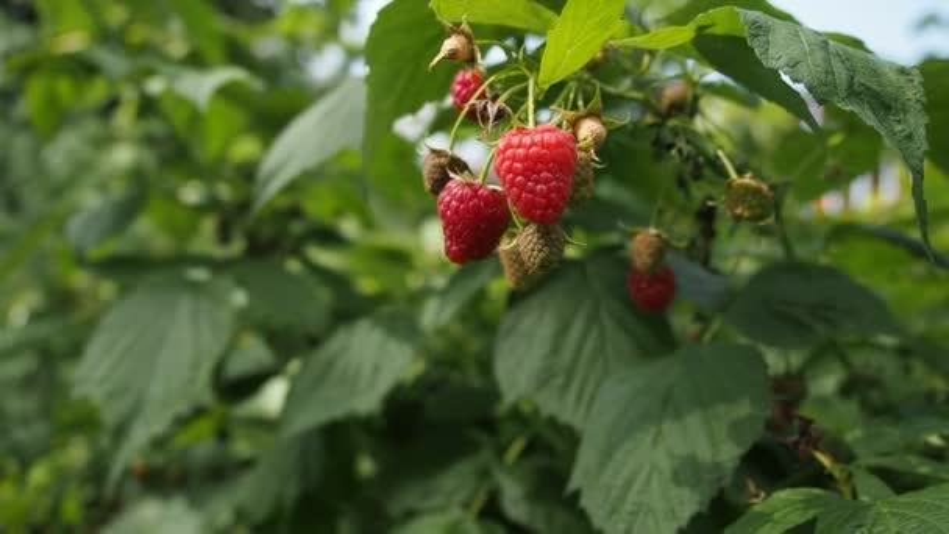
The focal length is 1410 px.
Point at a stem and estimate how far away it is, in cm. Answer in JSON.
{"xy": [472, 102], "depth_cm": 33.6}
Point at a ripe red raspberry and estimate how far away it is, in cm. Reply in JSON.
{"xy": [537, 170], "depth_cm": 31.7}
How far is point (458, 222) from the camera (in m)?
0.332
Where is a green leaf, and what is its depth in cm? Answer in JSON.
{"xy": [853, 86], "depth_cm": 31.4}
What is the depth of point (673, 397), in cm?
38.3
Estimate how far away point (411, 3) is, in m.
0.349
